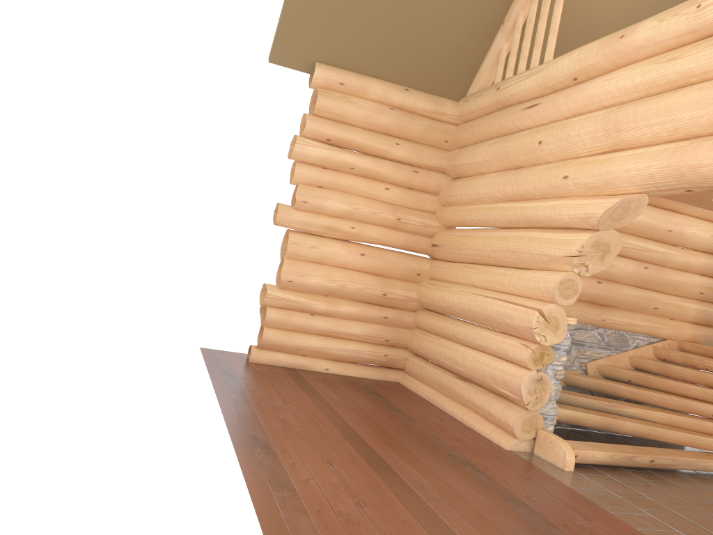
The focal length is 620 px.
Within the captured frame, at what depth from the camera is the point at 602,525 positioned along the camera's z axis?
4786 millimetres

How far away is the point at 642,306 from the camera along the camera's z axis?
8.43 meters

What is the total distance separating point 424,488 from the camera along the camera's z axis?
486cm

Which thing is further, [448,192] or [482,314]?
[448,192]

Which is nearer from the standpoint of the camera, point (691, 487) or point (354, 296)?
point (691, 487)

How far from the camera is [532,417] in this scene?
6614mm

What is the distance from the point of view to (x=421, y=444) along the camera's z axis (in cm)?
616

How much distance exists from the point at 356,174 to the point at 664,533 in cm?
598

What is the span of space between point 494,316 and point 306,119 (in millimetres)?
4014

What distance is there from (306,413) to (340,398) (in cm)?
106

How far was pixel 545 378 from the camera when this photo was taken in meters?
6.57

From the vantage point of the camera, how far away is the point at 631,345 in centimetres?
863

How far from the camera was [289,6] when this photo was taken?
825 centimetres

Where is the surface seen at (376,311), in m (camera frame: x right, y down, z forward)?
(0.30, 0.66, 9.28)

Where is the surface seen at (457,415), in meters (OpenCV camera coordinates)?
(1.24, 1.83, 7.62)

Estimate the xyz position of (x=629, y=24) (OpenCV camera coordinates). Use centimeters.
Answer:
(395, -353, 896)

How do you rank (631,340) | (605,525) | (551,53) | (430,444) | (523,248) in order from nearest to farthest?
(605,525) < (430,444) < (523,248) < (551,53) < (631,340)

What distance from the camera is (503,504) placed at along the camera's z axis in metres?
4.84

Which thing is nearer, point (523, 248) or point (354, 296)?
point (523, 248)

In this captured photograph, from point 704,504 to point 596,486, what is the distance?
3.56 ft

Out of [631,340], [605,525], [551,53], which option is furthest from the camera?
[631,340]

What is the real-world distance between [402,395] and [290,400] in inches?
82.5

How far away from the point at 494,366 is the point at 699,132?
327 cm
